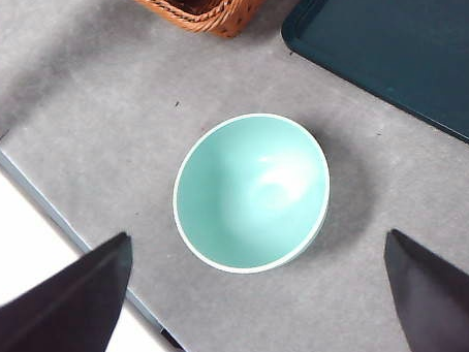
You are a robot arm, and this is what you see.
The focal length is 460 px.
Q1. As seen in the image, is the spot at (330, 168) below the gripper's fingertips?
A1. No

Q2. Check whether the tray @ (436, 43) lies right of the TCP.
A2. Yes

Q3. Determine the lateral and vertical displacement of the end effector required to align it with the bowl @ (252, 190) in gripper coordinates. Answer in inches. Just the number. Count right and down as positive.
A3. (-0.2, 4.4)

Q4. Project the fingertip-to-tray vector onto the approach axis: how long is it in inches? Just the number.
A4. 11.5

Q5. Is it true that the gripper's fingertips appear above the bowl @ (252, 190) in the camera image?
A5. No

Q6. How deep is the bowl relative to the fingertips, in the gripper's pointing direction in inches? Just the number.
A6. 9.4

